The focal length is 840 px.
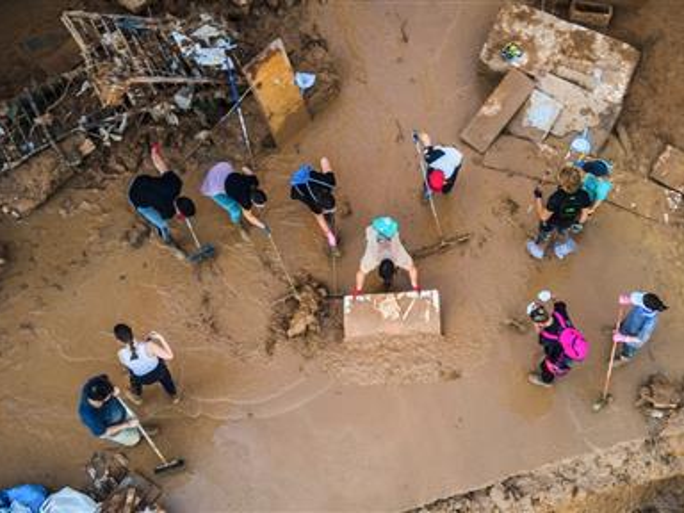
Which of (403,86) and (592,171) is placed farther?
(403,86)

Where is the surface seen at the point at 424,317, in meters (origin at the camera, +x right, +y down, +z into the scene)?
(0.83, 0.62, 8.43)

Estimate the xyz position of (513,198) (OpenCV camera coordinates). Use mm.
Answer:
(1889, -636, 9178)

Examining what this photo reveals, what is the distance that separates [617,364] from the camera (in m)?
8.30

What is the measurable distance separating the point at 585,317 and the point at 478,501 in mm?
2171

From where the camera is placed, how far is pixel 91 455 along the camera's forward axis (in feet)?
27.7

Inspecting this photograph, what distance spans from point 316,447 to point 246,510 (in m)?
0.88

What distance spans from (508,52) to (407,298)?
10.4ft

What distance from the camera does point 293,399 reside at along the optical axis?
27.9 feet

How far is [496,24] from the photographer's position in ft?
32.1

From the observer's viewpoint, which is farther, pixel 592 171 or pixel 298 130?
pixel 298 130

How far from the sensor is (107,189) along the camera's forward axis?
31.3 ft

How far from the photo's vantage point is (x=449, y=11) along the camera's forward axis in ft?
33.3

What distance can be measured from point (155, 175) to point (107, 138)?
0.65 m

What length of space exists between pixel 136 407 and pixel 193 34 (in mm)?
3984

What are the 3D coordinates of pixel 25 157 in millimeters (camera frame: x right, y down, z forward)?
(-3375, -1057, 9188)

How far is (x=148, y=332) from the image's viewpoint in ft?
29.0

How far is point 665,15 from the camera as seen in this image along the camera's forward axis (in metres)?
10.0

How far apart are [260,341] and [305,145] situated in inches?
92.0

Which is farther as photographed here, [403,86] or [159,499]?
[403,86]

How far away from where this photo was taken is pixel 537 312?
7.35 meters
